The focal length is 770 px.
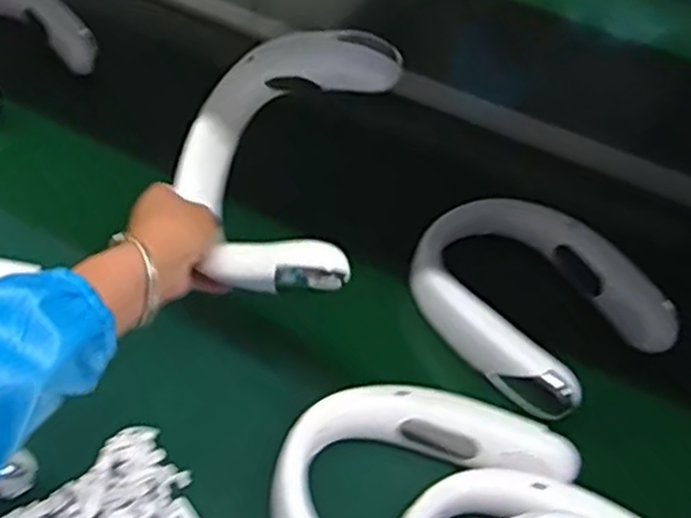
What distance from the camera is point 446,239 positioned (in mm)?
801

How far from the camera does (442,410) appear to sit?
615mm

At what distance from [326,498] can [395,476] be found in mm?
58

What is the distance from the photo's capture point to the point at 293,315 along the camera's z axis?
712 millimetres

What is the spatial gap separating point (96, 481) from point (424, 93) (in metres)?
0.699

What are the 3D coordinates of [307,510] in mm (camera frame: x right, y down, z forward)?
(-28, 165, 507)

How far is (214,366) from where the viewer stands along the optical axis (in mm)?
697

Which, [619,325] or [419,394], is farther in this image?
[619,325]

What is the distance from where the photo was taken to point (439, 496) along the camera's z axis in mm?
571

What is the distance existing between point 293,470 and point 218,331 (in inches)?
8.43

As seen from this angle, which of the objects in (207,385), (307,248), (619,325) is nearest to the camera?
(307,248)

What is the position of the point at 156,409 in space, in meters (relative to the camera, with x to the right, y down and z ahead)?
(-0.174, 0.136, 0.677)

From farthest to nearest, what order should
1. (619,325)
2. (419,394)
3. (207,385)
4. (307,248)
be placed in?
(619,325)
(207,385)
(419,394)
(307,248)

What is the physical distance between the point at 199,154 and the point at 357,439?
10.98 inches

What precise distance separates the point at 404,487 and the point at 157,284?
0.241m

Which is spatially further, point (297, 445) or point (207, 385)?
point (207, 385)

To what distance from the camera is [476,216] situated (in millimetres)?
823

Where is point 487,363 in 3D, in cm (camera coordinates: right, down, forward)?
(11.7, 9.0, 69.7)

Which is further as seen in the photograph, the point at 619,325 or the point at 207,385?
the point at 619,325

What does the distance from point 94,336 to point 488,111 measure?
2.242 feet

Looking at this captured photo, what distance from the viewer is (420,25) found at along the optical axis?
6.900ft

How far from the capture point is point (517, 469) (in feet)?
1.988

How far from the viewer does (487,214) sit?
0.828 metres
